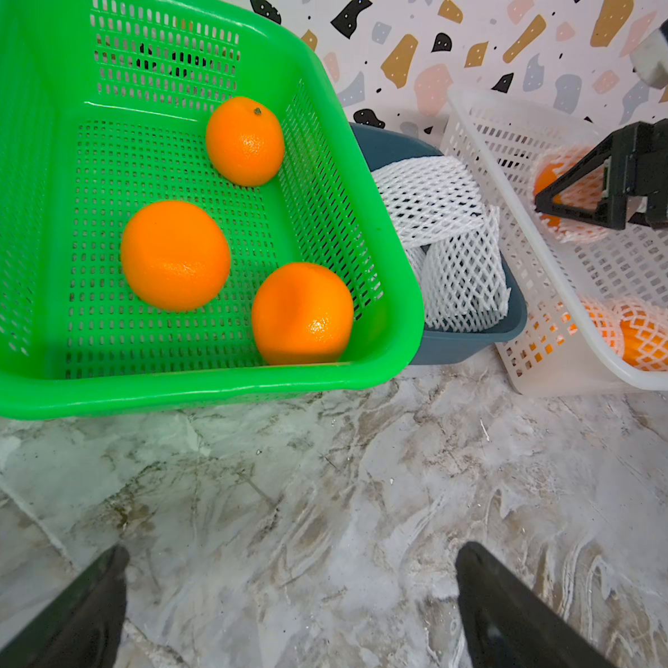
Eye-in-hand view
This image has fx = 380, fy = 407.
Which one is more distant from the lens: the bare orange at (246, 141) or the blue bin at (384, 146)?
The blue bin
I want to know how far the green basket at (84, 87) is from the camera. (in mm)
346 mm
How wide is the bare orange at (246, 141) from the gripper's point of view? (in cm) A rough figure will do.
7 cm
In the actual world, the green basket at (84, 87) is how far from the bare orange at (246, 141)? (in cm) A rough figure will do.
16 cm
